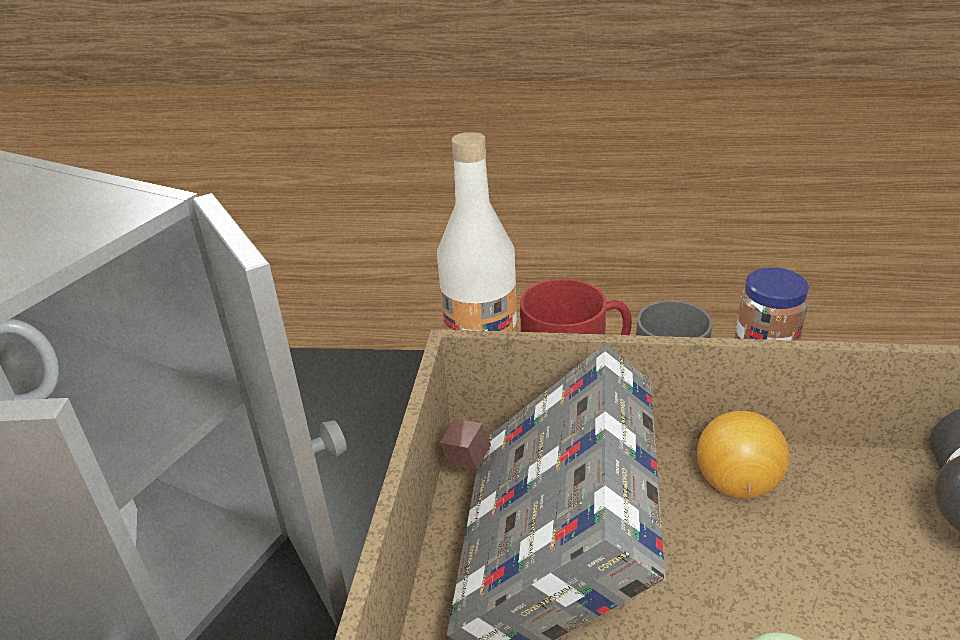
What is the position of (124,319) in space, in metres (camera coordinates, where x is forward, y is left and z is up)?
(0.648, 0.292, 0.000)

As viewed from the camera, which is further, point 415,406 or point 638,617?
point 415,406

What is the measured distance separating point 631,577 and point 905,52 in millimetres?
4039

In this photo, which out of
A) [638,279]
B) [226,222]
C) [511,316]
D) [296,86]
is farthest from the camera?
[296,86]

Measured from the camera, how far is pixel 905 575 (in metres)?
0.653

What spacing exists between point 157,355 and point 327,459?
22.1 centimetres

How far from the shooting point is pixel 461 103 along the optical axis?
3.874 m

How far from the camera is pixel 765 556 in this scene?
67.6cm

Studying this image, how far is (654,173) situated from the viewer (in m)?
3.088

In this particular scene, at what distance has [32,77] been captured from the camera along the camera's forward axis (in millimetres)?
4510

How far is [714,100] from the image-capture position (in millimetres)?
3720

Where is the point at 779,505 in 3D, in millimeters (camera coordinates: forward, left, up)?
(722, -274, -170)

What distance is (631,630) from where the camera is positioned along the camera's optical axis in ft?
2.051

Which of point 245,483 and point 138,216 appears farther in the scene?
point 245,483

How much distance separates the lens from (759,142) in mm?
3283

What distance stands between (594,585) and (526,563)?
0.173 ft

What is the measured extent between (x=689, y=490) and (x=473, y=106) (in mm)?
3318
